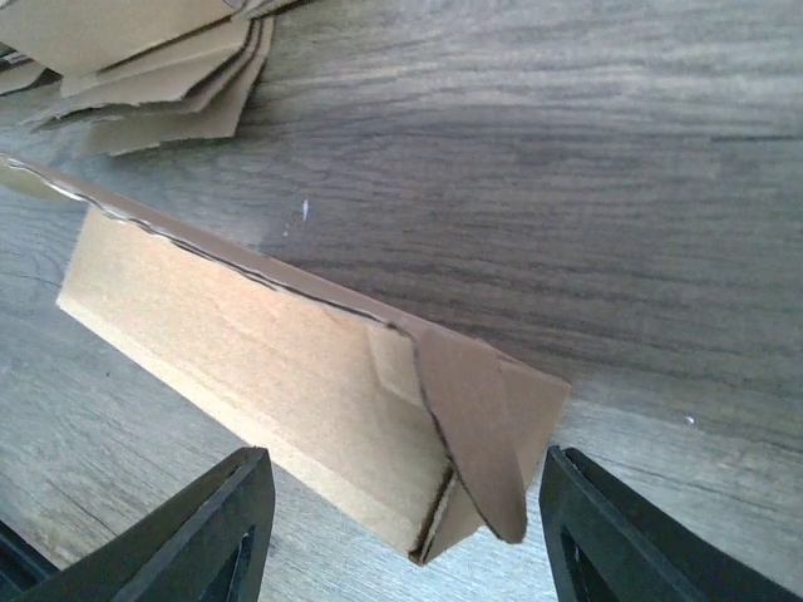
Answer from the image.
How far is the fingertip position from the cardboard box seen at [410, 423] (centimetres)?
Estimated at 1.9 cm.
